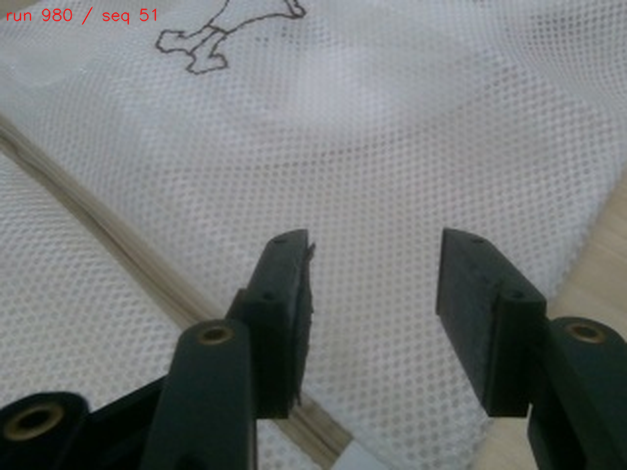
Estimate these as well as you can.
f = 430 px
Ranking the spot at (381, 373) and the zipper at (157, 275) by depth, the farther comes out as the zipper at (157, 275).
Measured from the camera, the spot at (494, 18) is 10 inches away.
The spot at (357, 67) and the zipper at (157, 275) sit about 6 inches from each other.
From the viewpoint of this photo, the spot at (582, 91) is 8 inches away.
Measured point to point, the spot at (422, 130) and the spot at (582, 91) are 3 inches apart.
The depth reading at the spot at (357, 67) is 9 inches.
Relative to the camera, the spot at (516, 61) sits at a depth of 9 inches.
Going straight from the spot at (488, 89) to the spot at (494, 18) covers 2 inches.
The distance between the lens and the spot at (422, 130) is 8 inches.
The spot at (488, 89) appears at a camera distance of 9 inches.
